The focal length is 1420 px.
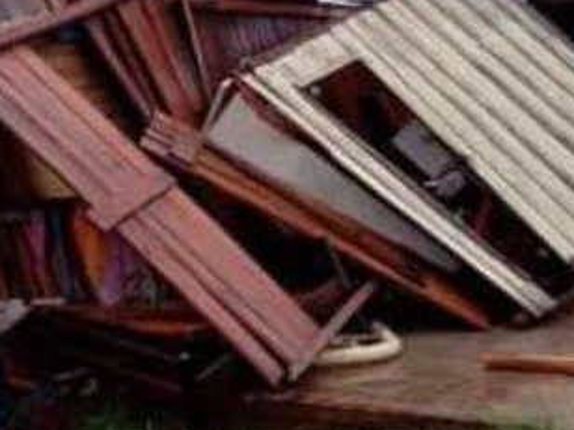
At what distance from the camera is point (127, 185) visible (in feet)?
20.7

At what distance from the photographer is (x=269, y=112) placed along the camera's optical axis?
709cm

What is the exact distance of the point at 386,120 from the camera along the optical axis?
847 centimetres

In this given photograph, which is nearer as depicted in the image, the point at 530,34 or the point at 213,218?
the point at 213,218

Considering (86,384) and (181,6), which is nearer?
(86,384)

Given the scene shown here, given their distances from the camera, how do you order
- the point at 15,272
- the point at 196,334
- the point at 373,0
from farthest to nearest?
the point at 373,0
the point at 15,272
the point at 196,334

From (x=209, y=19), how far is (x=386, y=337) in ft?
8.32

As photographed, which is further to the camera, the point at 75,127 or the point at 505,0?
the point at 505,0

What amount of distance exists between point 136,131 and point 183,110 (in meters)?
0.28

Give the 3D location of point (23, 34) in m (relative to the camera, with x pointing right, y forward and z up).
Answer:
(-1.26, 6.91, 0.86)

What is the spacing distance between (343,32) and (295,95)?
82cm

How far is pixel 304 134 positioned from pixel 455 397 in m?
1.80

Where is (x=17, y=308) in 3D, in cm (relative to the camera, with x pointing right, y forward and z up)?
(-109, 583, -38)

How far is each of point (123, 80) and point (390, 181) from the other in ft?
5.04

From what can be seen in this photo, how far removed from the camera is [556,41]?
28.9ft

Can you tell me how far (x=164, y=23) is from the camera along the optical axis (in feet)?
25.8

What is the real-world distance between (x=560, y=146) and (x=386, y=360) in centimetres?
202

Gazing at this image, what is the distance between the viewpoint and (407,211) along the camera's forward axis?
6.89 meters

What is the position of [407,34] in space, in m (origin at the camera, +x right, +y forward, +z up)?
(0.69, 8.11, 1.03)

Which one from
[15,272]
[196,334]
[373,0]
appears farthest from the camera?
[373,0]

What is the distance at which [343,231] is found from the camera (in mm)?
6941

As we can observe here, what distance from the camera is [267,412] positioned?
586 cm

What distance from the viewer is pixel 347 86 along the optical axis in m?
8.28
